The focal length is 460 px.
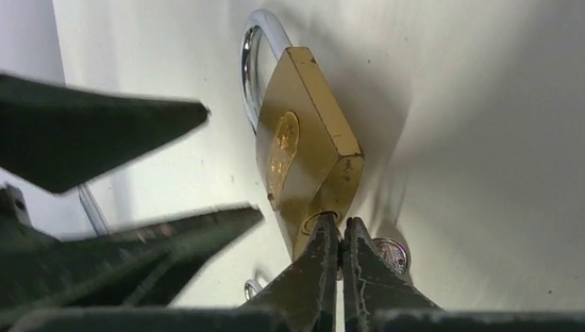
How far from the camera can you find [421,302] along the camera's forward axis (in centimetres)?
7.9

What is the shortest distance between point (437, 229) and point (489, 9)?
0.068 metres

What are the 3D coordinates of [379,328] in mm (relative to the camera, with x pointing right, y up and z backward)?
(7, -13, -35)

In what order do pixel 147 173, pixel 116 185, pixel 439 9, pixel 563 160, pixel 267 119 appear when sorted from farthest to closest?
pixel 116 185
pixel 147 173
pixel 267 119
pixel 439 9
pixel 563 160

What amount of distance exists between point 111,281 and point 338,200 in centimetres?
7.4

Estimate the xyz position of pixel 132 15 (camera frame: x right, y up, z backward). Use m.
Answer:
(-0.117, 0.111, -0.357)

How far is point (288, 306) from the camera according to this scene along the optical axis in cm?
7.9

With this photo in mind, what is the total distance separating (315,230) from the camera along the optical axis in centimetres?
13.0

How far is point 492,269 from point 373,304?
6.7cm

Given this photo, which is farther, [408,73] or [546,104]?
[408,73]

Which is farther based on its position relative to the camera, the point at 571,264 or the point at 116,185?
the point at 116,185

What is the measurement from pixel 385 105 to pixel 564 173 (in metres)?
0.063

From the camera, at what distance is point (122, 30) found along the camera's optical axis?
1.270ft

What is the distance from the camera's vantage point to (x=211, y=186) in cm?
30.1

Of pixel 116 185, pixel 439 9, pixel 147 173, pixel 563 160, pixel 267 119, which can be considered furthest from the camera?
pixel 116 185

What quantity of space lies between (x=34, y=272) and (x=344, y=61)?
115 millimetres

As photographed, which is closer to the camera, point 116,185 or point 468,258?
point 468,258

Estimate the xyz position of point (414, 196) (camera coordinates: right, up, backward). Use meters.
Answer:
(0.041, -0.010, -0.149)

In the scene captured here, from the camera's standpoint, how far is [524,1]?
0.104 meters

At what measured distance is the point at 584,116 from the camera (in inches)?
3.85

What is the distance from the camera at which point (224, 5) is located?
232 mm

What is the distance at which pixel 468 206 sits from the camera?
131 mm

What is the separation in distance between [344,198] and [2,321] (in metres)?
0.095
